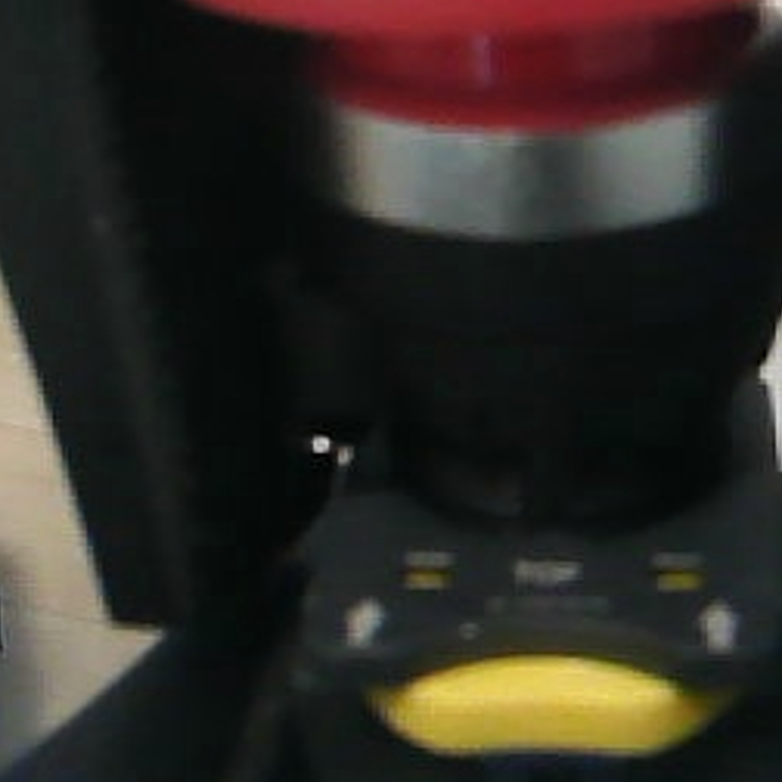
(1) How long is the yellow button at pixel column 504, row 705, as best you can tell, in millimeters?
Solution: 19
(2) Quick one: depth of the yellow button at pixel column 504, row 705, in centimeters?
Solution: 8.3
